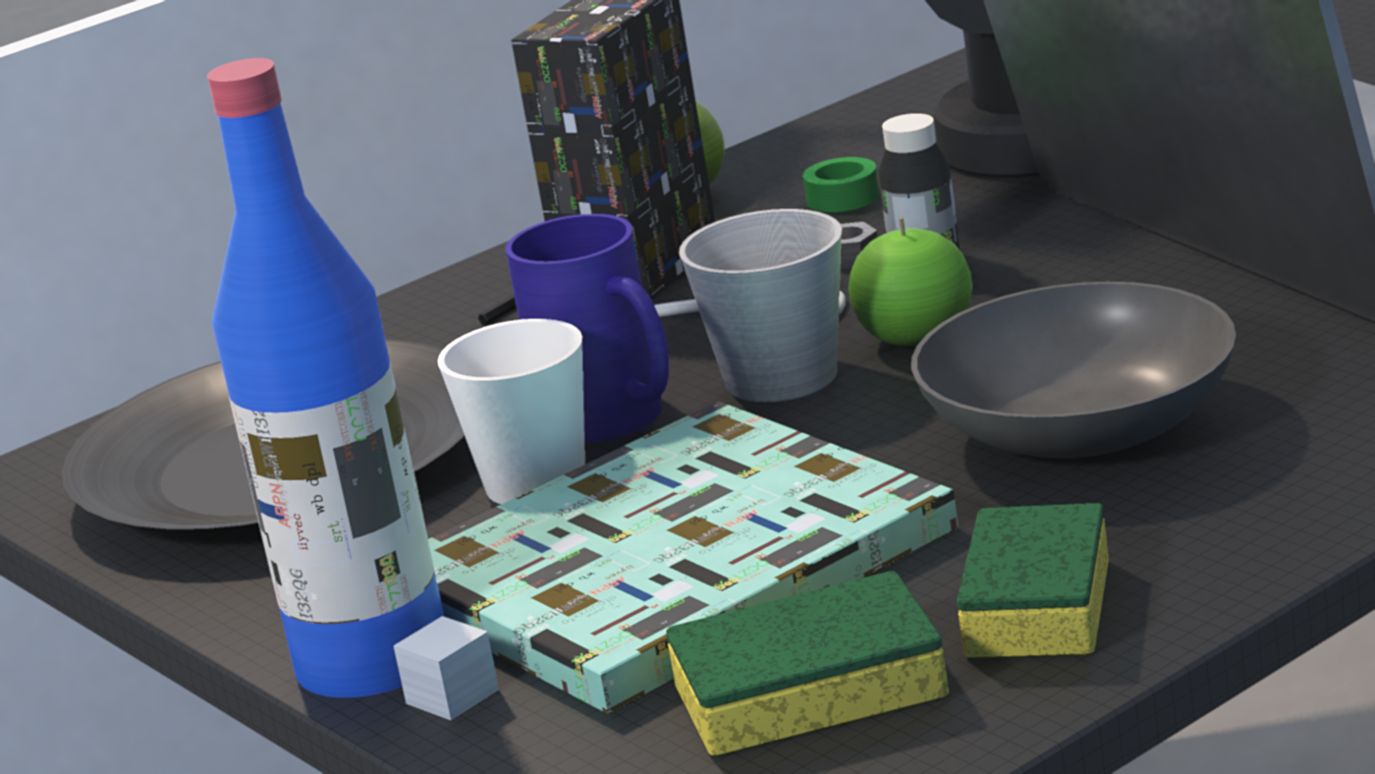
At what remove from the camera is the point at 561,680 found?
4.542 feet

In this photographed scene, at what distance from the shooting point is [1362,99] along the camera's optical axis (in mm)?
1902

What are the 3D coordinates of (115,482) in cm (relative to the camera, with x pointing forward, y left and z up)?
(165.3, 31.7, -5.3)

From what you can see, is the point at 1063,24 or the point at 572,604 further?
the point at 1063,24

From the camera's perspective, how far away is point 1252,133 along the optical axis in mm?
1624

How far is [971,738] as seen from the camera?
4.247ft

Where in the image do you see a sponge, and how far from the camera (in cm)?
(1033, 581), 134.9 cm

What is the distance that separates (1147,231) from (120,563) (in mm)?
639

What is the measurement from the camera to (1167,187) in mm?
1739

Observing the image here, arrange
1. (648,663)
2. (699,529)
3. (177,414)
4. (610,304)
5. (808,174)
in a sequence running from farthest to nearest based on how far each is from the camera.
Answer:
(808,174) > (177,414) > (610,304) > (699,529) > (648,663)

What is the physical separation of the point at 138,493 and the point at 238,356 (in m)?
0.32

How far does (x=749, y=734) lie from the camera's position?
1310 mm

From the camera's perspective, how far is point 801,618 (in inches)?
53.18

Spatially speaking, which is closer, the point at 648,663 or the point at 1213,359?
the point at 648,663

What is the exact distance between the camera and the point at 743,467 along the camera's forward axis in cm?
152.6

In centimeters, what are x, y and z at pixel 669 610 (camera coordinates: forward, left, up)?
(139.7, 0.9, -10.5)

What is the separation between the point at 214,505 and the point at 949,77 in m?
0.71

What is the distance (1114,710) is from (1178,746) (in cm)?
161.0

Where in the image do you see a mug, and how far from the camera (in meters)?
(604,309), 1.607 meters
